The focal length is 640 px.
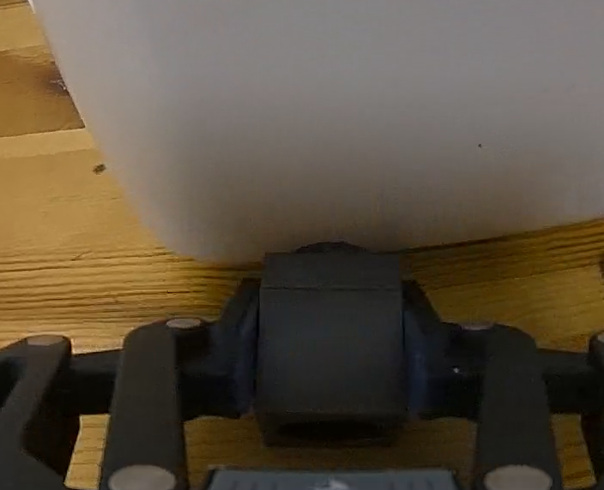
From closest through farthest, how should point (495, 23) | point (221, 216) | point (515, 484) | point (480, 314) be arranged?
point (515, 484)
point (495, 23)
point (221, 216)
point (480, 314)

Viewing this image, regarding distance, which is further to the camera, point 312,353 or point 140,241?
point 140,241

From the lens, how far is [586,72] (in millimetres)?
111

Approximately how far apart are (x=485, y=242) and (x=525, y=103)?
0.234 ft

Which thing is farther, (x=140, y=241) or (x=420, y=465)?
(x=140, y=241)

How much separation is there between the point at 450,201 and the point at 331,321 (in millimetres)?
44

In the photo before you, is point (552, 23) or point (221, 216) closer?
point (552, 23)

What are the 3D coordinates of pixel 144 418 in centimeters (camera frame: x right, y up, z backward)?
(-2.0, -2.3, -7.8)

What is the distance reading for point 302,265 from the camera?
14.8 cm

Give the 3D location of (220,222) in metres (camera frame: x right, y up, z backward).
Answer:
(-0.019, 0.005, -0.151)

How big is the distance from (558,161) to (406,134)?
0.141ft

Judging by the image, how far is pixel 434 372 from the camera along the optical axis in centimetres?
10.4

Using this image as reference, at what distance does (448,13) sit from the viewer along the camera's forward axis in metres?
0.095

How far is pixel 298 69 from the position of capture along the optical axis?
105 millimetres

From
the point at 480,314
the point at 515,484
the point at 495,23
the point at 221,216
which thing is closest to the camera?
the point at 515,484

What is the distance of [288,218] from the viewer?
0.150 metres

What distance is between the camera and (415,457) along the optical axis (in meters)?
0.147

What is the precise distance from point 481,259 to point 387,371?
0.067 metres

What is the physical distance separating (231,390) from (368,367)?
0.032 meters

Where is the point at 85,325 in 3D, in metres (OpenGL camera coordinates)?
(-0.061, -0.024, -0.174)

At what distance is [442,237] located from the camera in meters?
0.168

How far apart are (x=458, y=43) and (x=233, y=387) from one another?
2.73 inches

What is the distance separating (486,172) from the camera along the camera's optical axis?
0.463 ft
